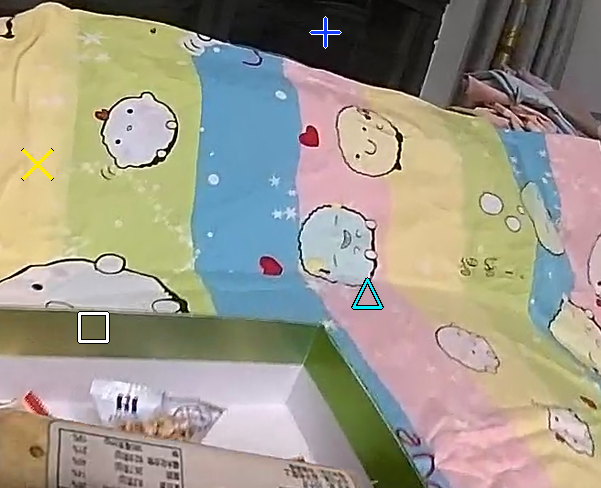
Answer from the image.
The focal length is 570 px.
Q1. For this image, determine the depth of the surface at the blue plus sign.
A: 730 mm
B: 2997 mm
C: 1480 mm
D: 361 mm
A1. C

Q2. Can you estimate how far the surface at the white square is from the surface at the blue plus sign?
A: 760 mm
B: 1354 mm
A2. B

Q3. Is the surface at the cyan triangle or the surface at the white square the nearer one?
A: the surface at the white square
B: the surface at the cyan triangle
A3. A

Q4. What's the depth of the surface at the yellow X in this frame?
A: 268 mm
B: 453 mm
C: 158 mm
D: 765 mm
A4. B

